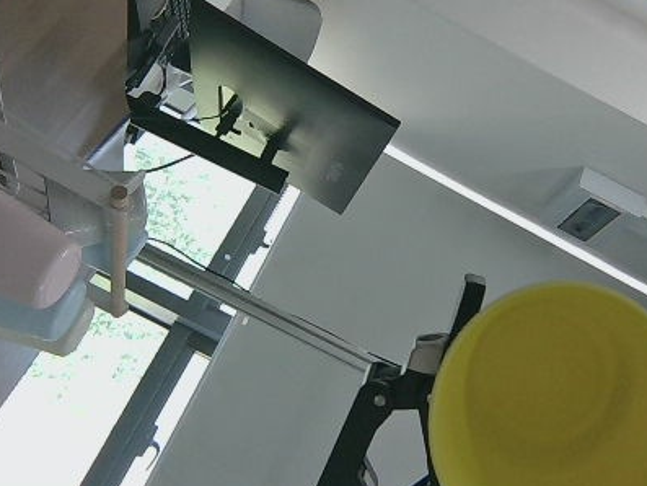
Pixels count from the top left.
[request] I'd like the distance from the camera to the point at [554, 437]. I need it in metres. A rough figure will do. Digits only.
[reply] 0.3
[request] Okay, the point at [520, 163] versus the point at [543, 49]: which one's closer to the camera?
[reply] point at [543, 49]
[request] Depth estimate for the point at [155, 361], please. I need it in metres. A rough figure will do. Digits only.
[reply] 2.7
[request] How far is the point at [465, 353] from where the picture was taken (metres)? A rough figure will do. Digits only.
[reply] 0.3
[request] Depth estimate for the point at [82, 459], please. I need it in metres. A rough figure will do. Digits only.
[reply] 2.6
[request] Determine the distance from the point at [543, 49] to the point at [82, 459]. I need it in metres. A rough figure will do. Digits only.
[reply] 2.0
[request] Checking: how far is the point at [113, 103] from my camera right now (metres)? A rough figure will do. Digits only.
[reply] 1.0
[request] Can you measure the point at [465, 353] to the point at [113, 103] (metres)? A rough figure will do. Digits only.
[reply] 0.8
